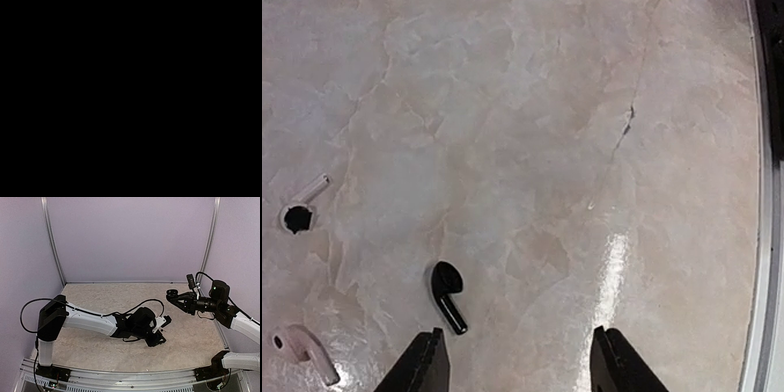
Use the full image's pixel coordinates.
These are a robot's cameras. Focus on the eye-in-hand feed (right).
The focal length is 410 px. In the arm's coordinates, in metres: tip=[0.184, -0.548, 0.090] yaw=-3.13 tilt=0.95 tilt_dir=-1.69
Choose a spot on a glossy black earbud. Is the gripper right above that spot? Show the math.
Glossy black earbud: at (445, 299)
Spot straight below the gripper: (487, 346)
Error right in the picture ≈ -0.019 m
Error up in the picture ≈ 0.020 m
Picture right, in the arm's axes = (cos(yaw), sin(yaw)) = (cos(-3.13), sin(-3.13)) = (-1.000, -0.012)
Picture up, in the arm's axes = (-sin(yaw), cos(yaw)) = (0.012, -1.000)
Move = error right × picture right + error up × picture up = -0.019 × (-1.000, -0.012) + 0.020 × (0.012, -1.000) = (0.019, -0.020) m
Goal = tip + move = (0.184, -0.548) + (0.019, -0.020) = (0.203, -0.568) m
Distance to move = √(0.019² + (-0.020)²) = 0.028 m
Lined up (within 0.02 m)? 0.028 ≥ 0.02, so no
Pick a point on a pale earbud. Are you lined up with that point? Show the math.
Pale earbud: at (305, 351)
Spot straight below the gripper: (487, 346)
Error right in the picture ≈ -0.081 m
Error up in the picture ≈ -0.009 m
Picture right, in the arm's axes = (cos(yaw), sin(yaw)) = (cos(-3.13), sin(-3.13)) = (-1.000, -0.012)
Picture up, in the arm's axes = (-sin(yaw), cos(yaw)) = (0.012, -1.000)
Move = error right × picture right + error up × picture up = -0.081 × (-1.000, -0.012) + (-0.009) × (0.012, -1.000) = (0.081, 0.010) m
Goal = tip + move = (0.184, -0.548) + (0.081, 0.010) = (0.265, -0.538) m
Distance to move = √(0.081² + 0.010²) = 0.082 m
Lined up (within 0.02 m)? 0.082 ≥ 0.02, so no
